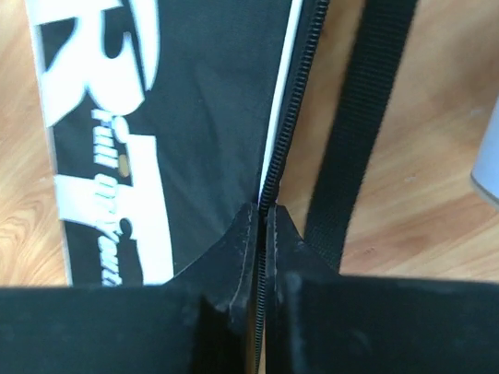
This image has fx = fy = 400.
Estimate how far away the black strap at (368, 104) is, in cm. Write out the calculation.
Actual span ≈ 1.8 cm
Endpoints: (340, 96), (386, 109)
Apparent span = √((386 − 340)² + (109 − 96)²) = 48 px
Distance = focal length × actual span ÷ apparent span = 400 × 1.8 ÷ 48 = 15.0 cm
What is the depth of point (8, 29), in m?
0.269
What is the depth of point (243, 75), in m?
0.163
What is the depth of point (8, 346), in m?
0.031
